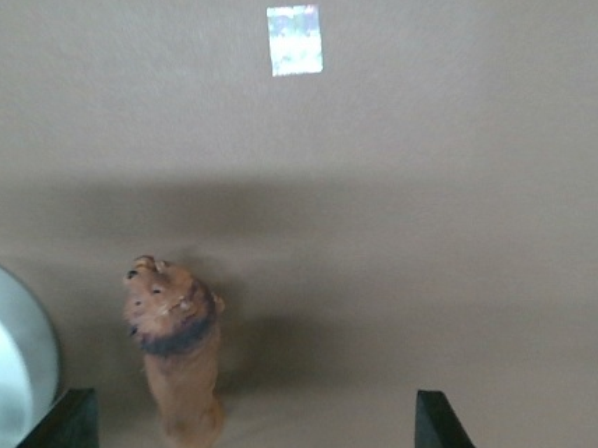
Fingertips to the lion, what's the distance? 0.055 m
